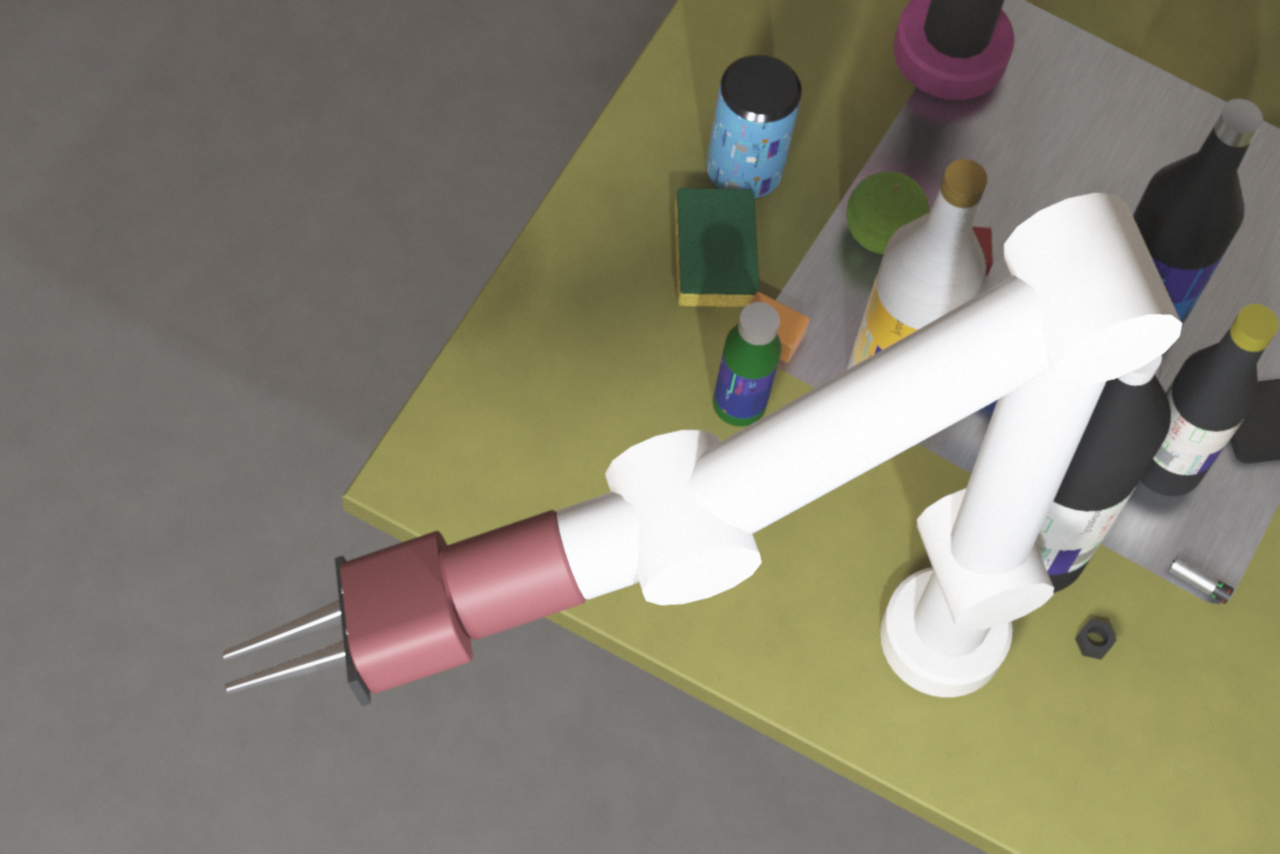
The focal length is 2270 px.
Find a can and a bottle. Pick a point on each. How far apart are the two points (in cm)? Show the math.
Can: pixel (753, 124), depth ≈ 181.5 cm
Bottle: pixel (748, 366), depth ≈ 173.2 cm
Difference across the image ≈ 19.6 cm
Depth difference = 181.5 - 173.2 = 8.3 cm
Straight-line distance = sqrt(difference across the image^2 + depth difference^2) = sqrt(19.6^2 + 8.3^2) = 21.3 cm
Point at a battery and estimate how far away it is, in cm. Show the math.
Location: (1201, 579)
Edges: (1172, 562), (1229, 596)
Size in pixels = sqrt((1229 - 1172)^2 + (596 - 562)^2) = 66 px
True size ≈ 5.1 cm
Depth = focal length * true size / size in pixels = 2270 * 5.1 / 66 = 175.4 cm
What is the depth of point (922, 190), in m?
1.872
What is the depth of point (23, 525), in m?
2.722
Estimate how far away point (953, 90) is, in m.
1.962
